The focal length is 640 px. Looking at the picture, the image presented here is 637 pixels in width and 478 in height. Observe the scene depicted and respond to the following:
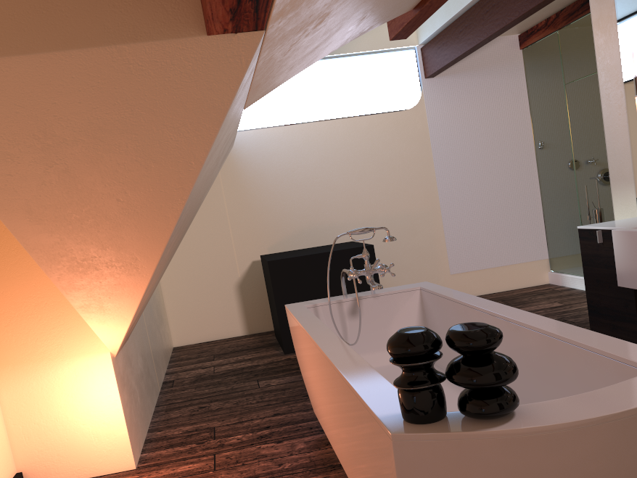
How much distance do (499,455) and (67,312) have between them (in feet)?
7.56

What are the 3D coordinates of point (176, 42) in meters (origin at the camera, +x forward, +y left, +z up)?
(1.42, 0.31, 0.43)

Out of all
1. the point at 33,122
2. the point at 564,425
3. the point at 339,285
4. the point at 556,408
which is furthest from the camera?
the point at 339,285

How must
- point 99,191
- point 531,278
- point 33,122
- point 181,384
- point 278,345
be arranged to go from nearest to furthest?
1. point 33,122
2. point 99,191
3. point 181,384
4. point 278,345
5. point 531,278

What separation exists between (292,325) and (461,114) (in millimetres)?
3962

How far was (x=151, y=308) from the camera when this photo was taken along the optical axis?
16.5ft

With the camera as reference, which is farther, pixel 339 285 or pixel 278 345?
pixel 278 345

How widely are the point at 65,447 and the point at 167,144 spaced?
203cm

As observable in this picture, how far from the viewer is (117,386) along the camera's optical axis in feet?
10.1

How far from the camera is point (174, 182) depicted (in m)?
1.88

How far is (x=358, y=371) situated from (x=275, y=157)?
4.44m

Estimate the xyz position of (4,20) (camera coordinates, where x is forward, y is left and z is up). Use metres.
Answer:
(1.35, 0.65, 0.45)

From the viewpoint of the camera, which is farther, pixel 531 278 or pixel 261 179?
pixel 531 278

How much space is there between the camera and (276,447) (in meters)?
3.15

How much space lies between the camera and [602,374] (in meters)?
1.79

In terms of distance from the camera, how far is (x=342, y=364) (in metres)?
2.01

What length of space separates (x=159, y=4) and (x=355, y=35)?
164cm

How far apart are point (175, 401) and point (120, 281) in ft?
6.74

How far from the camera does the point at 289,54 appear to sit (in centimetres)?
205

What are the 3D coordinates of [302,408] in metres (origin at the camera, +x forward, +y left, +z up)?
(3.71, 0.09, -0.99)

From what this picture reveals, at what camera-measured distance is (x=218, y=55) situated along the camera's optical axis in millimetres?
1476

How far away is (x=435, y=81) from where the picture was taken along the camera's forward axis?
21.0ft

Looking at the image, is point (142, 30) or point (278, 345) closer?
point (142, 30)
